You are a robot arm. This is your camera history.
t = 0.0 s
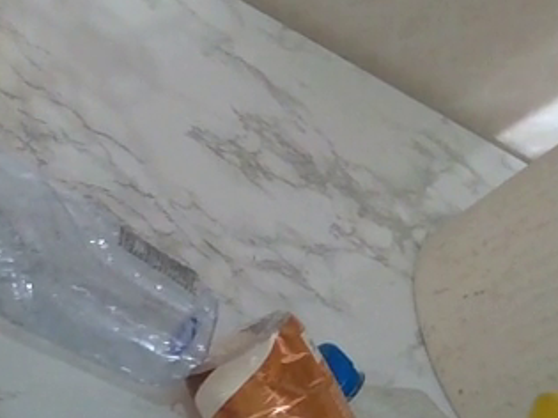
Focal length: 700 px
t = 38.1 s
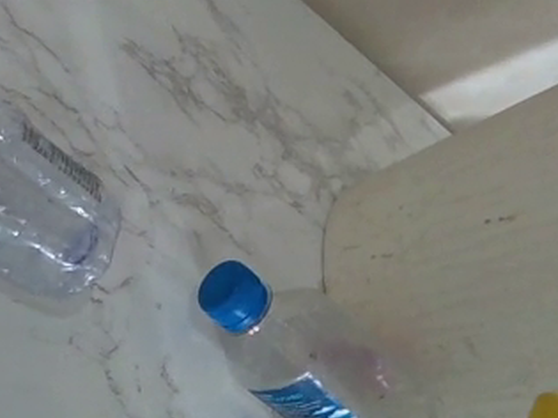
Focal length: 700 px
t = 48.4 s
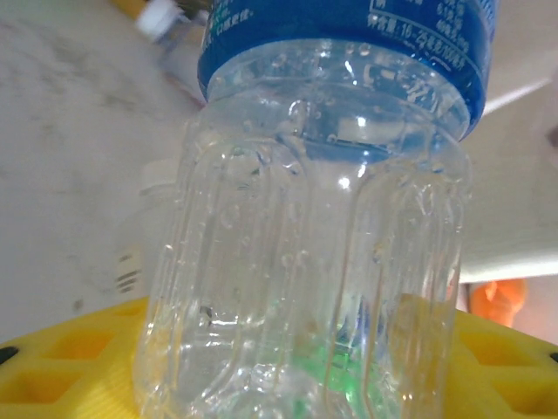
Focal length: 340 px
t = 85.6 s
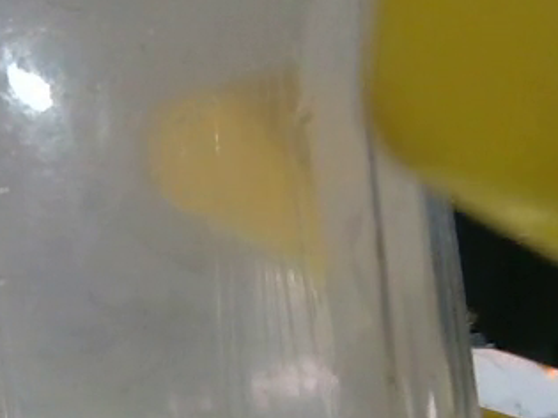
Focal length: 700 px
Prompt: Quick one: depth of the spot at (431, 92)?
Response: ~3.8 centimetres.

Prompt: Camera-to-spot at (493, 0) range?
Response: ~3.6 centimetres.

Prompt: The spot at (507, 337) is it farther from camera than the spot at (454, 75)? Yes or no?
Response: Yes.

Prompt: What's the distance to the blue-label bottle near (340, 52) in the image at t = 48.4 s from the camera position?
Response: ~7.6 centimetres.

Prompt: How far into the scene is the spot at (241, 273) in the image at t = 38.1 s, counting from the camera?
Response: ~33.4 centimetres.

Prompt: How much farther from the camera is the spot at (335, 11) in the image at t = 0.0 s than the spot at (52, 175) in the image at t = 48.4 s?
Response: 39.6 centimetres.

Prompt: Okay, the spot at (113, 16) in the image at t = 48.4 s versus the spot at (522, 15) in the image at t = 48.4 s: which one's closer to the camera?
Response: The spot at (113, 16) in the image at t = 48.4 s.

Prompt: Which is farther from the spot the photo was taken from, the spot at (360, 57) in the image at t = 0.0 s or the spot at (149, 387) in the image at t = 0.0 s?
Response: The spot at (360, 57) in the image at t = 0.0 s.

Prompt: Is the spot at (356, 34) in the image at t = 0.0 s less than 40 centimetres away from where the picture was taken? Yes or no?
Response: No.

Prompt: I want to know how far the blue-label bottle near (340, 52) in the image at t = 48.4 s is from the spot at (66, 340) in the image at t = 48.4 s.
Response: ~8.2 centimetres.

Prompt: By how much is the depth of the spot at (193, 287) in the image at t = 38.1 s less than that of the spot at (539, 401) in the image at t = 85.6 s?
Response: 15.7 centimetres.

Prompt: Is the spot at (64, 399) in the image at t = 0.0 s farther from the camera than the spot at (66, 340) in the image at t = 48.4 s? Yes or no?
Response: Yes.

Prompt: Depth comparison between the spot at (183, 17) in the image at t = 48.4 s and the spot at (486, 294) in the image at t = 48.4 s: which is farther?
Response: The spot at (486, 294) in the image at t = 48.4 s.

